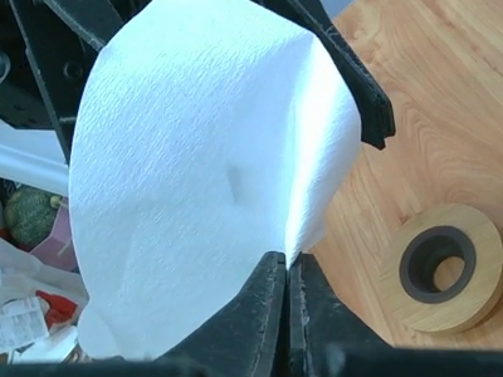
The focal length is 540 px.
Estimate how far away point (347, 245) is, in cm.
49.8
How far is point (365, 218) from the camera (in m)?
0.499
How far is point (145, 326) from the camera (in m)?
0.161
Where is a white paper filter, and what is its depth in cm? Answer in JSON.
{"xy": [218, 138], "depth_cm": 14.8}
